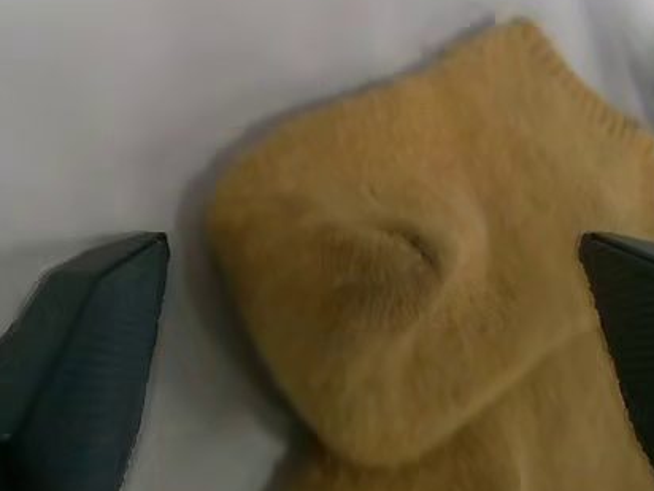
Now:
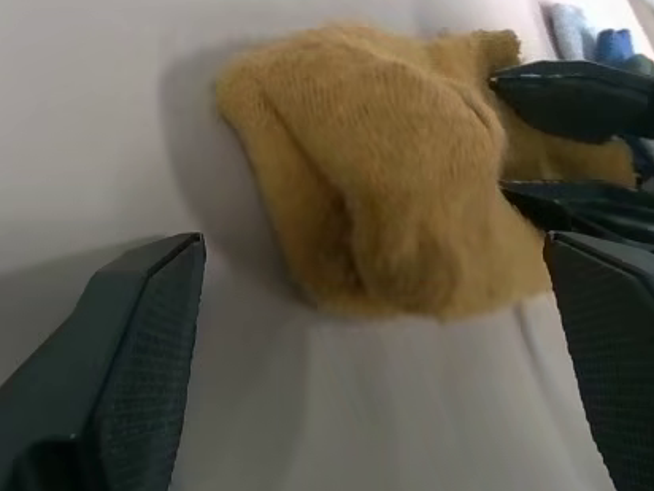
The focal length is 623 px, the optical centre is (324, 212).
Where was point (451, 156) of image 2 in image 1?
moved
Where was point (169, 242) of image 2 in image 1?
on the gripper
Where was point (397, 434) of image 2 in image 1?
out of view
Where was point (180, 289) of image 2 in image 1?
on the gripper
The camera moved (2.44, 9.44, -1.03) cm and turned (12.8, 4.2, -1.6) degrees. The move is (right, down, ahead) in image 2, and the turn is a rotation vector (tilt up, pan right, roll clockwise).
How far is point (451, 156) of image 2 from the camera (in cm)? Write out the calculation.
Match in image 1: it moved, so can't triangulate
Depth by eye ≈ 11.6 cm
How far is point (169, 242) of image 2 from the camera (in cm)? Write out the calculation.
Match in image 1: it moves with the camera, so can't triangulate
Depth by eye ≈ 9.8 cm
